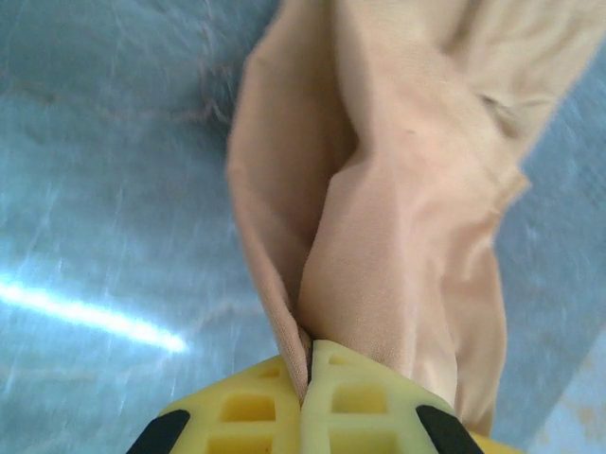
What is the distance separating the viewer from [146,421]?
18.4 cm

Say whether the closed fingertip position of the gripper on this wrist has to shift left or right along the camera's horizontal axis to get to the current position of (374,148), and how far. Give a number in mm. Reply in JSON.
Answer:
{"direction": "right", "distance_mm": 33}

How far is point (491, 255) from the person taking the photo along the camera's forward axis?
0.978ft

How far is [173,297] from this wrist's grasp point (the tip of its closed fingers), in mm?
97

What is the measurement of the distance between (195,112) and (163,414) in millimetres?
118

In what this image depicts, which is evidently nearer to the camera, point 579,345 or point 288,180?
point 288,180

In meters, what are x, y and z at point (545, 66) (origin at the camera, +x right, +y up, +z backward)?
(0.175, 0.114, -0.261)

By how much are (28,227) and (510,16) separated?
0.918 feet

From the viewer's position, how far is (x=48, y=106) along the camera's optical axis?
12.4cm

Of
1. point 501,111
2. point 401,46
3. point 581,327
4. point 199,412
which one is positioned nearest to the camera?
point 199,412

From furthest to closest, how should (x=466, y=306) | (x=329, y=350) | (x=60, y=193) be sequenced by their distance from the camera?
(x=466, y=306), (x=60, y=193), (x=329, y=350)

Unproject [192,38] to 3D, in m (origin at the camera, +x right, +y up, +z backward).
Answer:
(-0.040, 0.072, -0.140)

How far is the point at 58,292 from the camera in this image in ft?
0.473

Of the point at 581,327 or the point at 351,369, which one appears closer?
the point at 351,369

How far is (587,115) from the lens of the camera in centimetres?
32.0

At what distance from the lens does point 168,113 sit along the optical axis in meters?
0.144

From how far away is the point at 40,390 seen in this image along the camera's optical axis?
15.2 cm

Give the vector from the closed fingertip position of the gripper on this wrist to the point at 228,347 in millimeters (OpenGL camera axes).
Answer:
(-38, -29, -103)

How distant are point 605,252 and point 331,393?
52.9 cm

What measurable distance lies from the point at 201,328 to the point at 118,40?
12.9 centimetres

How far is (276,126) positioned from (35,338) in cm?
13.1

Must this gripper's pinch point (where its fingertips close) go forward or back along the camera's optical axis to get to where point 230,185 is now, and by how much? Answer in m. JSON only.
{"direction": "forward", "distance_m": 0.070}

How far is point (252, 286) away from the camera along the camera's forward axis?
19.2cm

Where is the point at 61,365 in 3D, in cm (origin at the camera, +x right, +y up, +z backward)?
(-9.9, -5.7, -15.4)

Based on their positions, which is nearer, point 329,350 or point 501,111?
point 329,350

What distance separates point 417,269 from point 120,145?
18.8 cm

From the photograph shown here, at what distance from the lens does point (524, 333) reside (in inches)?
15.74
